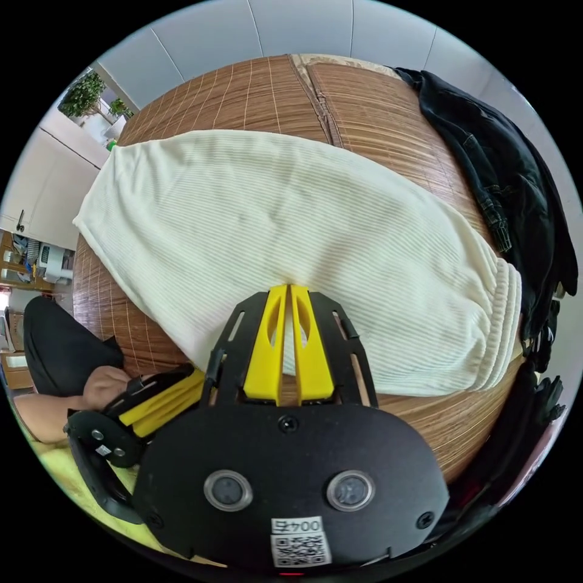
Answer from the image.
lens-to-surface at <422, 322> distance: 0.138 m
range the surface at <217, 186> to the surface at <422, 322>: 0.278 m
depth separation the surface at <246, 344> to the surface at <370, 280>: 0.070 m
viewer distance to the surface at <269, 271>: 0.164 m
